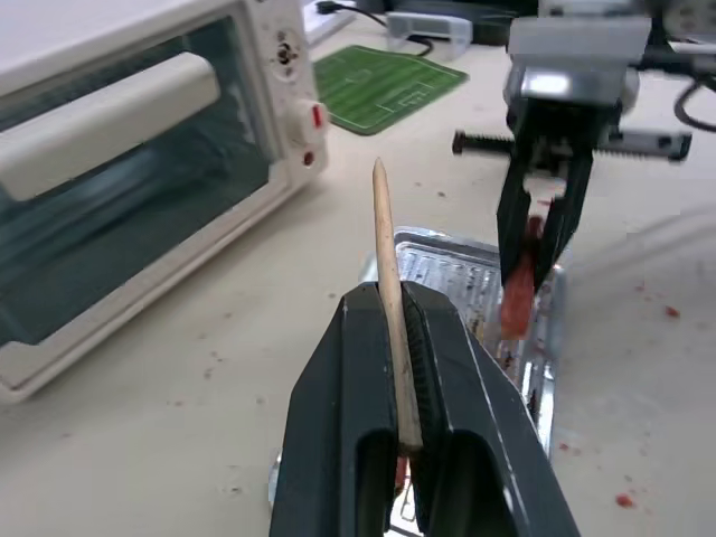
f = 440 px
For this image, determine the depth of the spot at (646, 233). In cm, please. Approx. 34.0 cm.
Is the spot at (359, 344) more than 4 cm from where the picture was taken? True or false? True.
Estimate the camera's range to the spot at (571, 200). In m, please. Approx. 0.230 m.
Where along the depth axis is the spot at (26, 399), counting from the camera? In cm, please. Approx. 29.6 cm.
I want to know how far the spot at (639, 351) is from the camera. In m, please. Approx. 0.266 m.
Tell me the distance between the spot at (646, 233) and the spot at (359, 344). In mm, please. Approx. 357 mm.
